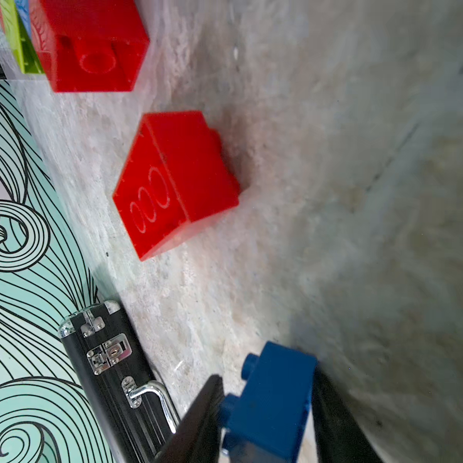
Prompt: If you stood in front of the camera facing into its lens, which hand would be on the side of the red lego brick seen at x=90, y=37: right or left?
Response: right

Prompt: If this photo were mirrored horizontally, on which side of the gripper would the red lego brick seen at x=90, y=37 appear, right or left?
Response: right

